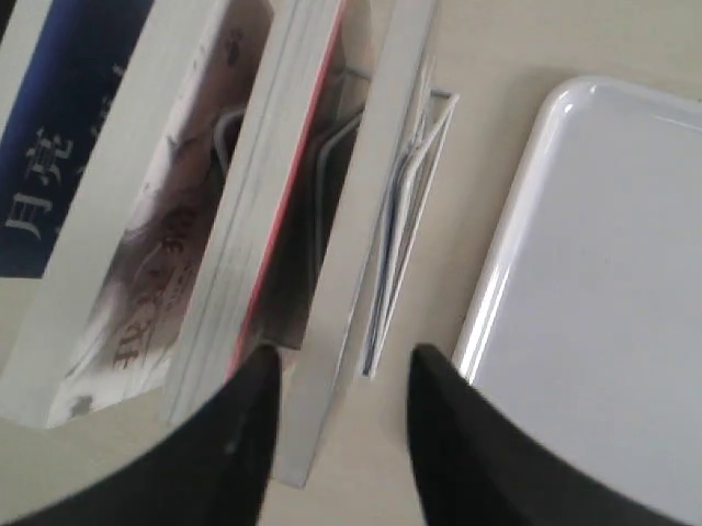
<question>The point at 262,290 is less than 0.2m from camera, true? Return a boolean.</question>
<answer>true</answer>
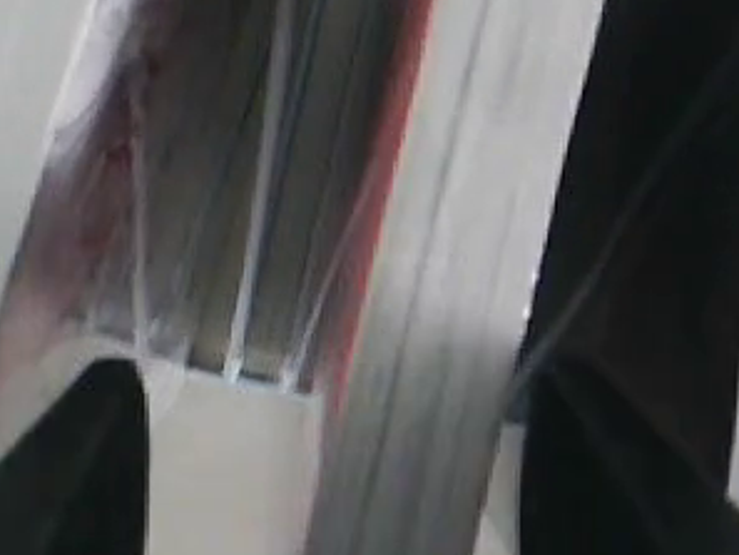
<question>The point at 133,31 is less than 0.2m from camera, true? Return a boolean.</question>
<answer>true</answer>
